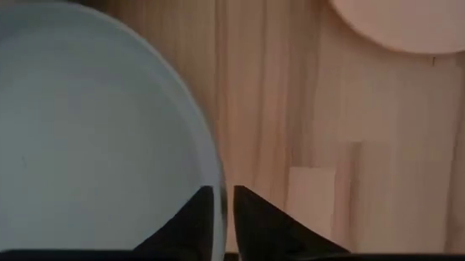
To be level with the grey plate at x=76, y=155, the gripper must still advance 4cm.
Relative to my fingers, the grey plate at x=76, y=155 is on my left.
